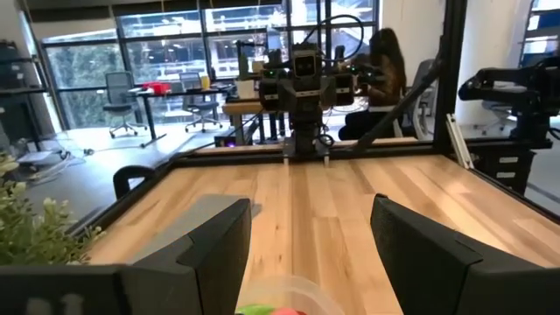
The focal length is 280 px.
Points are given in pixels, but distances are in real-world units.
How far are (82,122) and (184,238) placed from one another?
207.62 inches

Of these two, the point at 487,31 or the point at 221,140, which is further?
the point at 487,31

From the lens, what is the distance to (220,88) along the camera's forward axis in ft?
12.659

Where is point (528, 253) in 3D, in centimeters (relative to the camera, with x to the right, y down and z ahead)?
(32.8, 12.4, 37.3)

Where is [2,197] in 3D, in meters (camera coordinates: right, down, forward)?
(-0.168, 0.022, 0.168)

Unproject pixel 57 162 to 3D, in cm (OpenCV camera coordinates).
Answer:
(-266.1, 2.5, 330.7)

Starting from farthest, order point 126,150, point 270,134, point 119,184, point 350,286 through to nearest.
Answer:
point 126,150 → point 270,134 → point 119,184 → point 350,286

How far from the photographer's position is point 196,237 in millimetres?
72

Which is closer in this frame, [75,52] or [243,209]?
[243,209]

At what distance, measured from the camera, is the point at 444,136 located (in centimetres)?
73.7

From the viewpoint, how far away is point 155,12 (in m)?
3.906

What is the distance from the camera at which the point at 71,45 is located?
4.001 meters

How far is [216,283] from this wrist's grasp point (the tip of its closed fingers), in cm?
5.0

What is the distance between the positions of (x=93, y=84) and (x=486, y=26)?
5446mm

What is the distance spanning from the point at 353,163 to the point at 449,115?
0.271 m

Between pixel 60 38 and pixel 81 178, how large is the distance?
243.1 cm

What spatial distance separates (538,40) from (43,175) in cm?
589.5

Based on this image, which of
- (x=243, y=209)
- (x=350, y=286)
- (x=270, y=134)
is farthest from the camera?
(x=270, y=134)

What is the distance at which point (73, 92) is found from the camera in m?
4.190

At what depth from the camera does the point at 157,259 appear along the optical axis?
0.061 metres

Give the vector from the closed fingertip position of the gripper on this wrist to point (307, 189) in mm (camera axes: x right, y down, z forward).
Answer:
(42, 43, 495)

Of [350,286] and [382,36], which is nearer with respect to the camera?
[350,286]

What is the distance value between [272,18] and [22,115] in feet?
11.134

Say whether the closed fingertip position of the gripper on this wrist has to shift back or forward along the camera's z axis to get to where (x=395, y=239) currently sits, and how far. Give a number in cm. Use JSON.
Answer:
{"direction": "back", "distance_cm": 2.4}

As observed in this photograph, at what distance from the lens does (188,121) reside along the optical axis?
4.344m

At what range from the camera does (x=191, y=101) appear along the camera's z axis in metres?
4.239

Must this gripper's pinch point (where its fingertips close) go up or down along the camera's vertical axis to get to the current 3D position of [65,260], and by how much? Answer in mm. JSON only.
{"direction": "down", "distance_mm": 47}
